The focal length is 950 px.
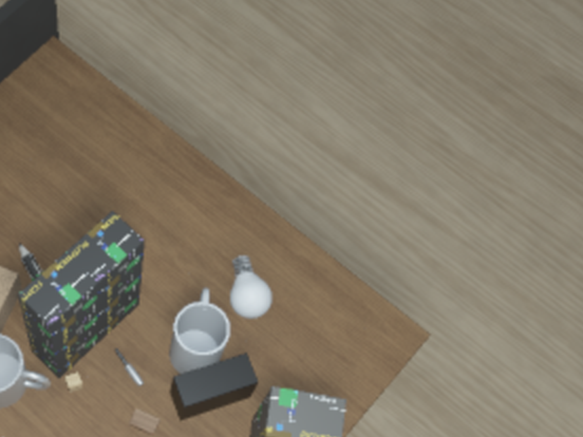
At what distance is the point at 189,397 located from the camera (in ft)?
3.995

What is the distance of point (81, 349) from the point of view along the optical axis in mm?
1259

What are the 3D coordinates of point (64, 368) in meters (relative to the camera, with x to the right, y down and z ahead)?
(-0.307, 0.203, 1.257)

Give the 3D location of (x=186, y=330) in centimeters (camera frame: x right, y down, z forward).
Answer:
(-14.7, 15.7, 133.1)

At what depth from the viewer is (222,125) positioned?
245.2cm

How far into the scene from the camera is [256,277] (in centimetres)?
134.5

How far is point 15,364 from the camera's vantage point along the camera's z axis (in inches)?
49.99

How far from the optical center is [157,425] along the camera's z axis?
4.144ft

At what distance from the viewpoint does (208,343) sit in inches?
52.54

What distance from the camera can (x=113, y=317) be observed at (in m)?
1.276

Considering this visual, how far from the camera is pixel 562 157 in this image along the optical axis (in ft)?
8.463
